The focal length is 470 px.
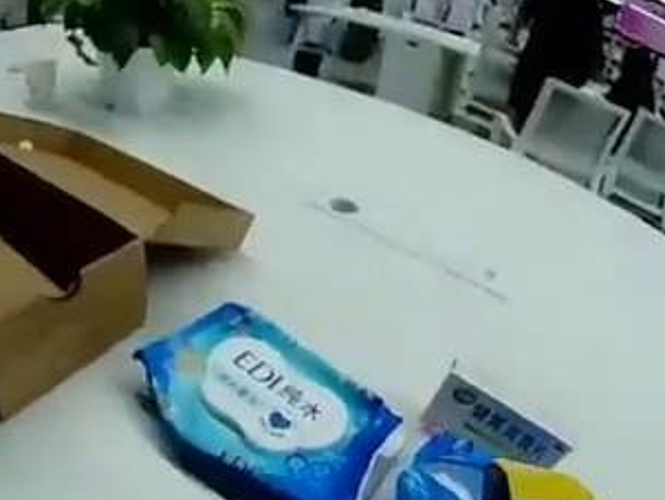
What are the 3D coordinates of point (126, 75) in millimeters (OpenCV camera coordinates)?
(-345, -308, 713)

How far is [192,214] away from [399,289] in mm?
243

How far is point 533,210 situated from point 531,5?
2.33 meters

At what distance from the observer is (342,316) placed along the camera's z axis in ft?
1.45

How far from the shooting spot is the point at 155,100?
77.9 cm

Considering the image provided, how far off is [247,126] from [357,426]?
62.5cm

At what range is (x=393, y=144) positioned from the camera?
0.87 m

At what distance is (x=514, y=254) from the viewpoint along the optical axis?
2.050 ft

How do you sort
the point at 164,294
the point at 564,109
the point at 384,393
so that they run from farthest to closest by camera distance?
1. the point at 564,109
2. the point at 164,294
3. the point at 384,393

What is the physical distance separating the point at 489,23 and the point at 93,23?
525.7cm

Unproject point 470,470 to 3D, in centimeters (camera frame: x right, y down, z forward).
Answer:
(9.1, 13.2, 25.7)

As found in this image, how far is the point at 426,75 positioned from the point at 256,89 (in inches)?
92.42

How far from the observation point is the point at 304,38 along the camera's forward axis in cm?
436.4

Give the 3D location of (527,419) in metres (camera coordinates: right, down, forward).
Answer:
(0.147, 0.118, 0.302)

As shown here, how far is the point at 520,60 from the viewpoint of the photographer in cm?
253.9

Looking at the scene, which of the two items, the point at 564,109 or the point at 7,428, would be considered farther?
the point at 564,109

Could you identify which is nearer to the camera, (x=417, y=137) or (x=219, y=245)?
(x=219, y=245)

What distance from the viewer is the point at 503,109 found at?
2.85 m

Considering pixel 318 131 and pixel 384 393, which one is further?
pixel 318 131

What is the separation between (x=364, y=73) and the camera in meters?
4.55

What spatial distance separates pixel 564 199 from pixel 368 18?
9.956 ft

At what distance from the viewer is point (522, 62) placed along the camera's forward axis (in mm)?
2530

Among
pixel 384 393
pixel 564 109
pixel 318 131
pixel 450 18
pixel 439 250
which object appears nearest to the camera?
pixel 384 393
